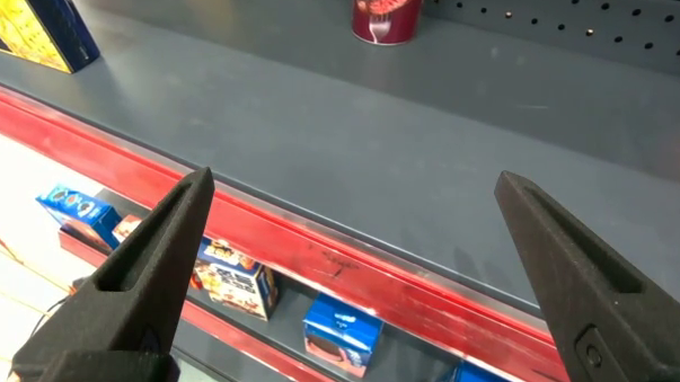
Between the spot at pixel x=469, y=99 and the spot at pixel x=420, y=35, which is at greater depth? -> spot at pixel x=420, y=35
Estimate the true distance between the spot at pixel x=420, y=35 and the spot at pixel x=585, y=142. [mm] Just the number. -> 202
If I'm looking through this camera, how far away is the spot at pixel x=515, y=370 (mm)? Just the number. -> 257
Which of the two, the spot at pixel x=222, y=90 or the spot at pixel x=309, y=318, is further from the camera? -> spot at pixel x=309, y=318
